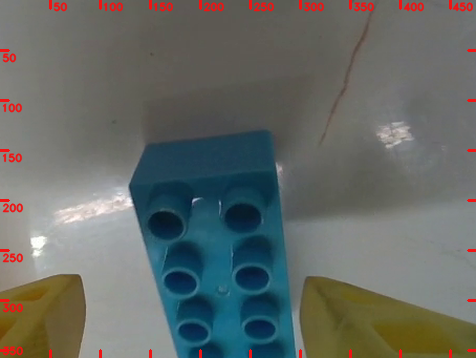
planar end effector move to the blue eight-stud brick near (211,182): Right by 3 millimetres, then up by 28 millimetres
